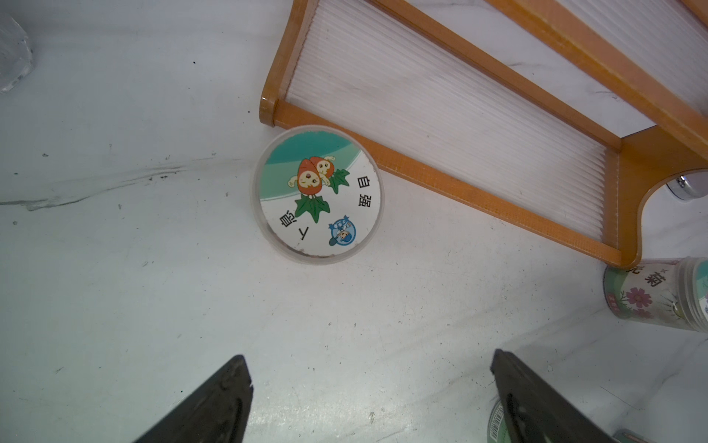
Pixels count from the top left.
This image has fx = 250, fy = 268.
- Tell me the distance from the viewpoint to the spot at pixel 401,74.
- About 0.285 m.
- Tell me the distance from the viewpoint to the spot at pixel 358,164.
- About 0.162 m.
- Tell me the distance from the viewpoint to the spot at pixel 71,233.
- About 0.174 m.
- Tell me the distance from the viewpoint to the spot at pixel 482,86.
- About 0.325 m.
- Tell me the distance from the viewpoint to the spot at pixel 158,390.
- About 0.179 m.
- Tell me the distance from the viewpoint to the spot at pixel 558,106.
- About 0.365 m.
